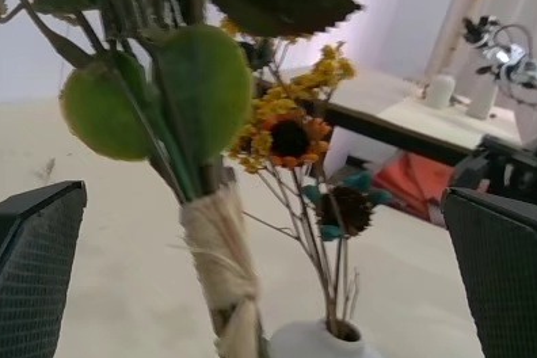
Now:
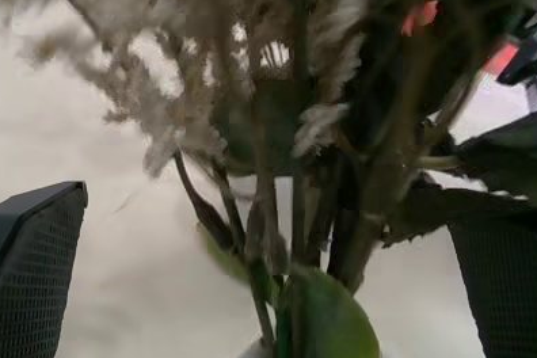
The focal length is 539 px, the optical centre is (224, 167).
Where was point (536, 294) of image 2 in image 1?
on the gripper
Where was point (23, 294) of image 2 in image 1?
on the gripper
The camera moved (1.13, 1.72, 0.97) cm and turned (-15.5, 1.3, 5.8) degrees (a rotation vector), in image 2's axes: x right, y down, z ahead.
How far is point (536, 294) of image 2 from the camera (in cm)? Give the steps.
Match in image 1: it moves with the camera, so can't triangulate
Depth: about 7.2 cm
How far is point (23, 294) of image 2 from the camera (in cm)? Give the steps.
Match in image 1: it moves with the camera, so can't triangulate
Depth: about 7.3 cm
